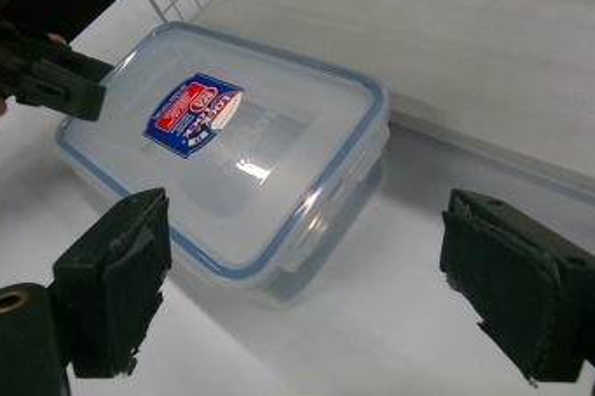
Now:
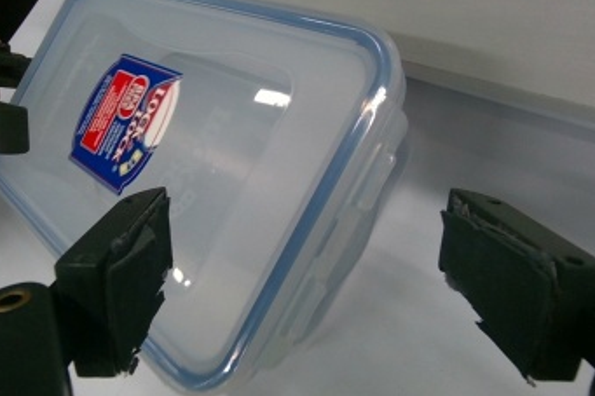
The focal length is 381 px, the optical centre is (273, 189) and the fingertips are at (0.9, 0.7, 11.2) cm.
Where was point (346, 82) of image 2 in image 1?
[352, 108]
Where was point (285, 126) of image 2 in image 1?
[307, 130]
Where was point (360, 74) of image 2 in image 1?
[362, 103]
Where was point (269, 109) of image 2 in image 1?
[297, 119]
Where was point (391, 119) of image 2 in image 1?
[380, 129]
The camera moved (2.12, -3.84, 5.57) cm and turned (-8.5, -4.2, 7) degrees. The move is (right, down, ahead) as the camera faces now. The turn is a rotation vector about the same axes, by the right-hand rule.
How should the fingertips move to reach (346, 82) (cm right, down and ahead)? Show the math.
In image 1: (352, 108)
Lens distortion: small
Without the rotation = (352, 108) rotated by (8.5, 4.2, -7) degrees = (371, 33)
Disparity in y = 33 - 82 = -49 px
Pixels from centre = 33 - 189 = -156 px
Depth = (focal length * move down - pixels from centre * move ahead) / disparity = (381 * (-3.84) - (-156) * 5.57) / (-49) = (-1463.04 - (-868.92)) / (-49) = -594.12 / (-49) = 12.1 cm
Right of the camera = (x - centre x) * depth / focal length = (346 - 273) * 12.1 / 381 = 2.3 cm
Down from the camera = (y - centre y) * depth / focal length = (82 - 189) * 12.1 / 381 = -3.4 cm
Offset = (right, down, depth) - fingertips = (2.3, -3.4, 12.1) - (0.9, 0.7, 11.2) = (1.4, -4.1, 0.9) cm
If I closed now, would that point be between the fingertips? no
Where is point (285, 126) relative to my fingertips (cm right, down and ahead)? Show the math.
In image 1: (307, 130)
Lens distortion: small
Without the rotation = (307, 130) rotated by (8.5, 4.2, -7) degrees = (326, 64)
Disparity in y = 64 - 126 = -62 px
Pixels from centre = 64 - 189 = -125 px
Depth = (focal length * move down - pixels from centre * move ahead) / disparity = (381 * (-3.84) - (-125) * 5.57) / (-62) = (-1463.04 - (-696.25)) / (-62) = -766.79 / (-62) = 12.4 cm
Right of the camera = (x - centre x) * depth / focal length = (285 - 273) * 12.4 / 381 = 0.4 cm
Down from the camera = (y - centre y) * depth / focal length = (126 - 189) * 12.4 / 381 = -2.1 cm
Offset = (right, down, depth) - fingertips = (0.4, -2.1, 12.4) - (0.9, 0.7, 11.2) = (-0.5, -2.8, 1.2) cm
If I closed now, would that point be between the fingertips? no
